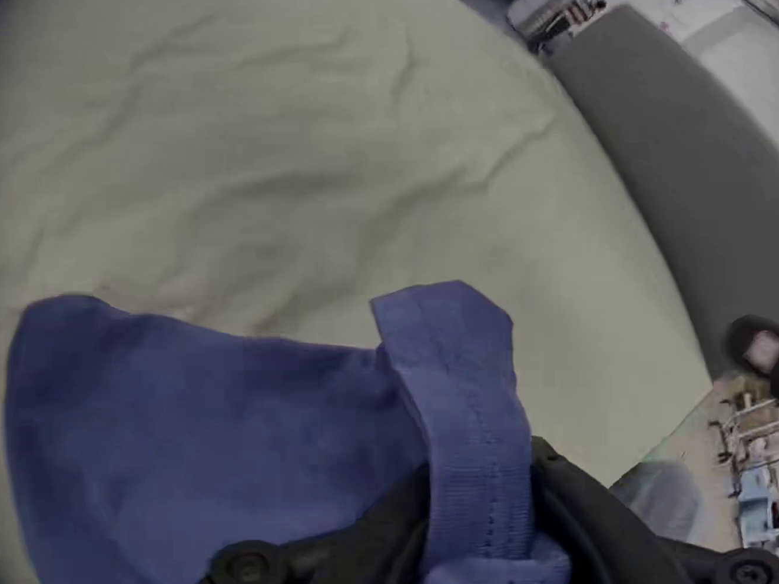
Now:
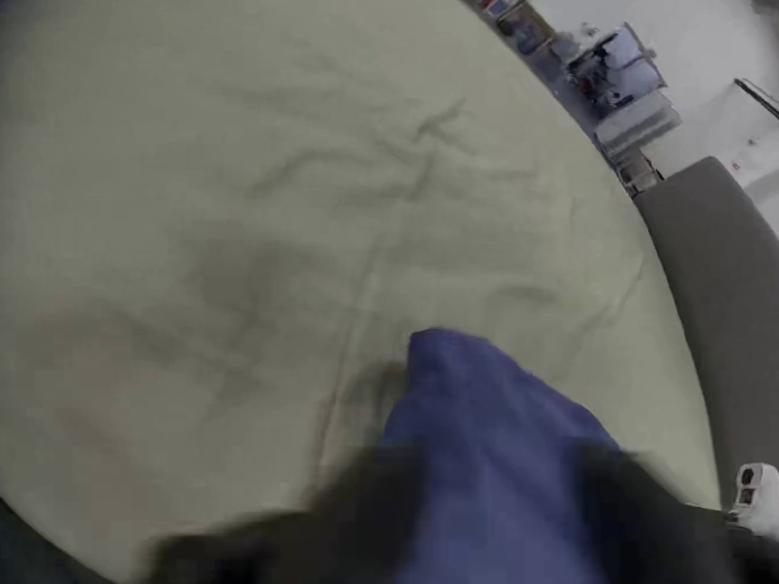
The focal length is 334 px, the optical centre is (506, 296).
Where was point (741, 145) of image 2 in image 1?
[667, 4]
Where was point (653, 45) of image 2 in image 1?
out of view
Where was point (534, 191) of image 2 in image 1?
[329, 58]
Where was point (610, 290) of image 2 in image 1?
[478, 150]
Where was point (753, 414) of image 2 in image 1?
[721, 271]
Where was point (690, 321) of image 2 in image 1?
[629, 178]
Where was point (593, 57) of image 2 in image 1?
out of view
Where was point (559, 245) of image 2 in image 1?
[365, 108]
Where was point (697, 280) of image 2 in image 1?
[628, 133]
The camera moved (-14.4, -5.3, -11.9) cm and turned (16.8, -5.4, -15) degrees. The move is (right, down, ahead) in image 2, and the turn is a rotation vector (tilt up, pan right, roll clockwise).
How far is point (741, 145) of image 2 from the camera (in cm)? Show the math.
Same point in image 1: (667, 4)
Lens distortion: too large to triangulate
Estimated depth ~ 679.4 cm
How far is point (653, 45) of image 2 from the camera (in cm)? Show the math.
Same point in image 1: out of view, so can't triangulate
Estimated depth ~ 529.5 cm
